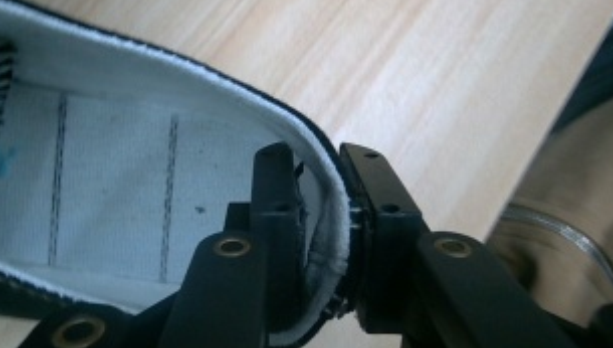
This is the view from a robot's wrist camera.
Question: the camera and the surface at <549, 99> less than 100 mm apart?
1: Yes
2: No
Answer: 2

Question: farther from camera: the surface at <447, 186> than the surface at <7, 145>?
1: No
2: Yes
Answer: 2

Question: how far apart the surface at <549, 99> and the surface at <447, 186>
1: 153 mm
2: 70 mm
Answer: 2

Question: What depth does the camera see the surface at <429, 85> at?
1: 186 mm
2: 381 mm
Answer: 1

